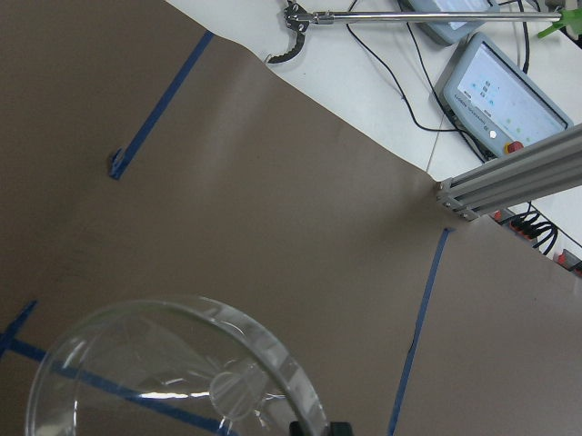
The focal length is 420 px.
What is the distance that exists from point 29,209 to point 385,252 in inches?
15.32

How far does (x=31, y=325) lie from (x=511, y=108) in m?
0.830

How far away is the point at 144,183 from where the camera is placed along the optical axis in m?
0.433

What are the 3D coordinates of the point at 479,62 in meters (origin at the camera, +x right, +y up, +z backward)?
(0.355, 0.299, -0.796)

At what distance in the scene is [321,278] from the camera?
486 mm

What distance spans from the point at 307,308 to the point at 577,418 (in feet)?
1.601

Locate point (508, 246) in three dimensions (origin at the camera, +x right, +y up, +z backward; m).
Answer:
(0.325, -0.039, -0.632)

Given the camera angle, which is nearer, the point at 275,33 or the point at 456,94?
the point at 275,33

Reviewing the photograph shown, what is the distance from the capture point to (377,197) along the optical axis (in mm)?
548

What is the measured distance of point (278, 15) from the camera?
0.660m

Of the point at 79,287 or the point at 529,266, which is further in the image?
the point at 529,266

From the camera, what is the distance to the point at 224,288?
1.441 feet

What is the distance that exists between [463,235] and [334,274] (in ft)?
0.730

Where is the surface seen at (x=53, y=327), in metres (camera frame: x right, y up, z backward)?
(-0.209, -0.094, -0.371)

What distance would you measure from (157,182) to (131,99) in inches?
3.70

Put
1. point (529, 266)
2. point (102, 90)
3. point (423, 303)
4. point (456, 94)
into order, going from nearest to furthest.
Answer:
point (102, 90), point (423, 303), point (529, 266), point (456, 94)

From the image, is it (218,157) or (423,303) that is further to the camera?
(423,303)

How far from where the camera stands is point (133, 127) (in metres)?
0.441

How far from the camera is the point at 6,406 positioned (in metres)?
0.332

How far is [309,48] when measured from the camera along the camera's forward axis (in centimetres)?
66.8

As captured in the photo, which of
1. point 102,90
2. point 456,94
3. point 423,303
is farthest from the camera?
point 456,94

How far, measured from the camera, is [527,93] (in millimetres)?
821

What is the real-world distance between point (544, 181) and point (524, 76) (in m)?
0.441
